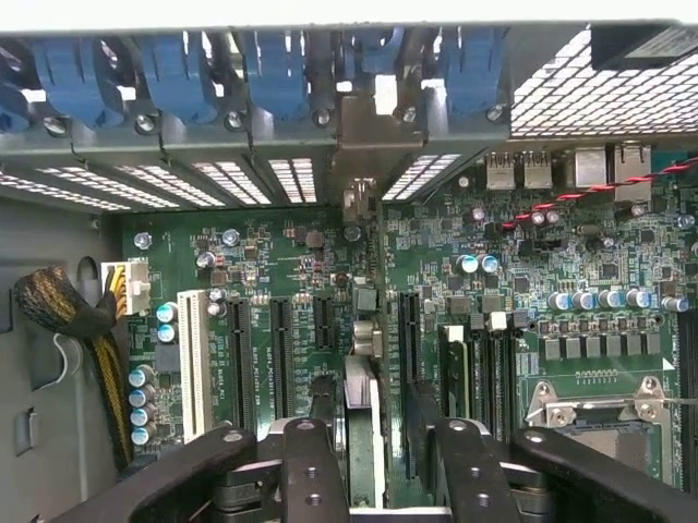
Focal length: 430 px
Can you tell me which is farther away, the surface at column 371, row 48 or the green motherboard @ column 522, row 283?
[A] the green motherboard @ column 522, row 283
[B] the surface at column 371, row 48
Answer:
[A] the green motherboard @ column 522, row 283
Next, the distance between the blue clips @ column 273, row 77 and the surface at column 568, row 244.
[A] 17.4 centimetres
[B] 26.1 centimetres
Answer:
[A] 17.4 centimetres
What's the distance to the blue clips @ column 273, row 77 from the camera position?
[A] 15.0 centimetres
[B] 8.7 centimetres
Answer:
[B] 8.7 centimetres
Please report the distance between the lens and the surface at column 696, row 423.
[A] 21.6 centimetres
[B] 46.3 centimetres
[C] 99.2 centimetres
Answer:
[A] 21.6 centimetres
